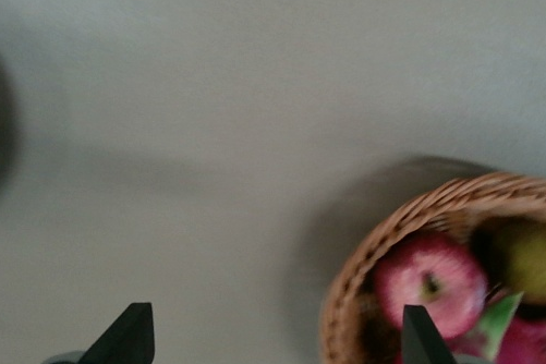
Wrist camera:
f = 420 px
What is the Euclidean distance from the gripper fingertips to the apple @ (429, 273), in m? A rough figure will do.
0.14 m
